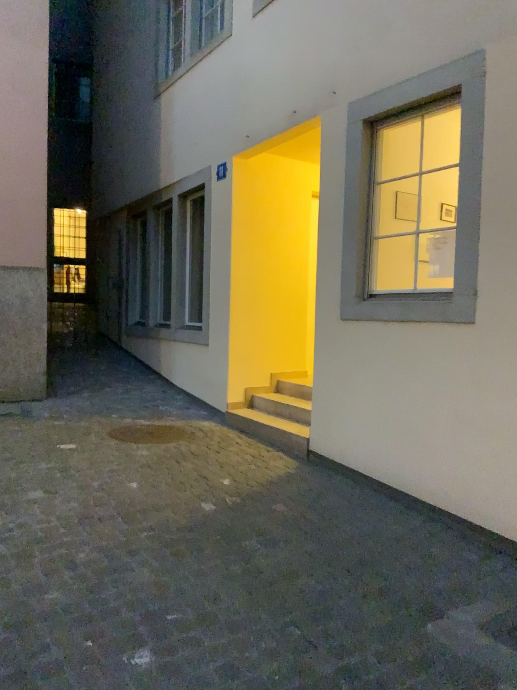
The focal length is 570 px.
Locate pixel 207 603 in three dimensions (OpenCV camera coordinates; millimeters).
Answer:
(-210, 1115, 2402)

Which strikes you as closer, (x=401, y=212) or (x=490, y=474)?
(x=490, y=474)

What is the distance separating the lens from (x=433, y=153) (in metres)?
4.82

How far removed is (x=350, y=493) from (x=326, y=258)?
5.43 feet

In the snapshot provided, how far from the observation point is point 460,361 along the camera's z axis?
3.36 m

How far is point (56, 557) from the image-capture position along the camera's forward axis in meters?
2.66

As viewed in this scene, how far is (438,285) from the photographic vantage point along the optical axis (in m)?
3.63

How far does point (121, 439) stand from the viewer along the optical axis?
4.61m

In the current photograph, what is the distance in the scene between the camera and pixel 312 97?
4.48 meters

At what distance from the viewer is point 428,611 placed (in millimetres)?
2504

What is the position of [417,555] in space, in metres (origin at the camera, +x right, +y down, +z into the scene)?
(0.84, 1.14, 3.00)

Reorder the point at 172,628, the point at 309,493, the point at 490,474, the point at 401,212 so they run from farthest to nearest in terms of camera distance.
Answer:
the point at 401,212, the point at 309,493, the point at 490,474, the point at 172,628

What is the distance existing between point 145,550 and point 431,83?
3.14m

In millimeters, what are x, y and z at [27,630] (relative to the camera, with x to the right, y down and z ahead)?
(-853, 1084, 2121)

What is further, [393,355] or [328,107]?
[328,107]

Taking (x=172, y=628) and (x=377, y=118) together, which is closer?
(x=172, y=628)

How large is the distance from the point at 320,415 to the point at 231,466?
80 centimetres

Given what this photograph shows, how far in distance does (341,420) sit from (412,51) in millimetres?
2505

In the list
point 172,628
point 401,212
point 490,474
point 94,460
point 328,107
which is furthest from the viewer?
point 401,212

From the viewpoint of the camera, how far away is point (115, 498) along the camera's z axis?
3375 mm

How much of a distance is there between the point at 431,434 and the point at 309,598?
4.69 feet

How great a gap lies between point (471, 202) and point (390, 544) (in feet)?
6.46

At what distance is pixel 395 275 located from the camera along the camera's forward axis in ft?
14.5
